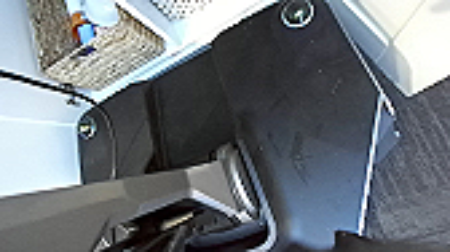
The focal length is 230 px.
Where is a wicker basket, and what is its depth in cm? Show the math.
Pixel: (87, 65)
Endpoints: (36, 44), (162, 44)
Size in the image = 162 − 36 = 126 px
Physical size ≈ 37.9 cm
Depth = focal length × physical size ÷ size in the image = 230 × 37.9 ÷ 126 = 69.2 cm
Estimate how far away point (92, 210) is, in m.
0.146
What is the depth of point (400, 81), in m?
0.509
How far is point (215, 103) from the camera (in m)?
0.498
